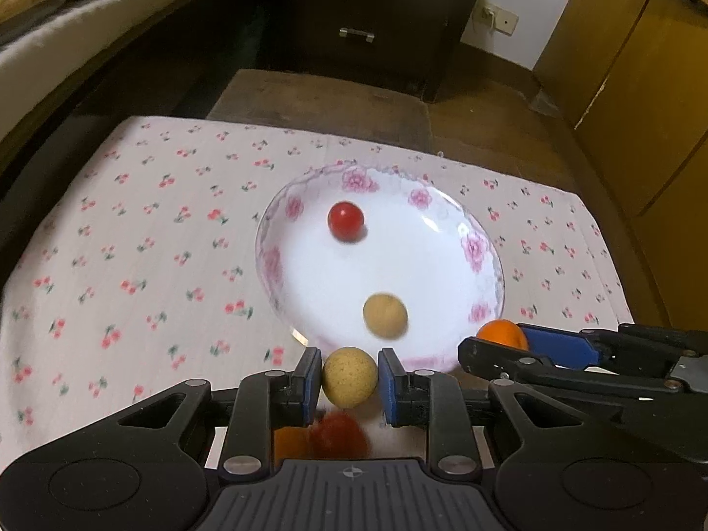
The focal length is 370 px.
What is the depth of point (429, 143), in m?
0.430
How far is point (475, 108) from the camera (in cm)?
107.6
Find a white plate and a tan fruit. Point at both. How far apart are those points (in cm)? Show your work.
White plate: at (475, 246), depth ~ 29.1 cm
Tan fruit: at (349, 377), depth ~ 14.4 cm
Difference in the image plane ~ 12.2 cm
Depth difference = 29.1 - 14.4 = 14.7 cm
Total distance = sqrt(difference in the image plane**2 + depth difference**2) = sqrt(12.2**2 + 14.7**2) = 19.1 cm
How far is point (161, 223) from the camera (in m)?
0.267
